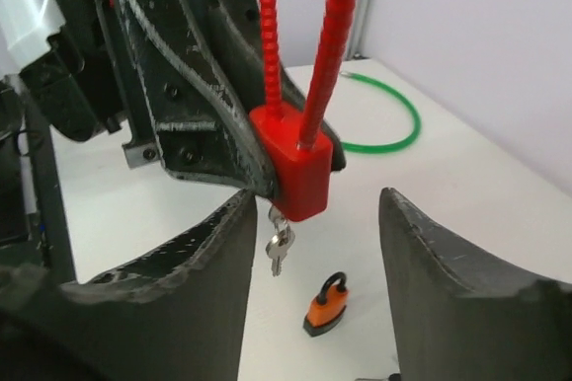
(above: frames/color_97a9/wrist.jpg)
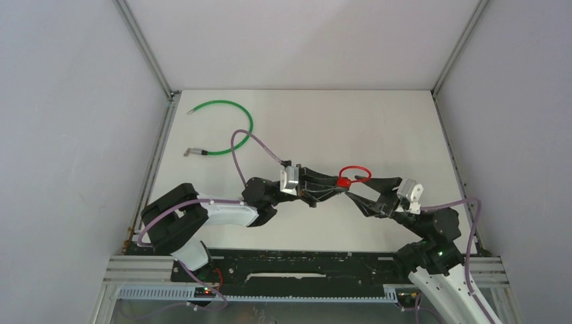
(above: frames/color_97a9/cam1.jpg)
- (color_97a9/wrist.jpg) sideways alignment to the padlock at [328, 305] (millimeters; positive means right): +10
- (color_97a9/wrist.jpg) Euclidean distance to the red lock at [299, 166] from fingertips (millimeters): 19
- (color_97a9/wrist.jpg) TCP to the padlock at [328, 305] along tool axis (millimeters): 59
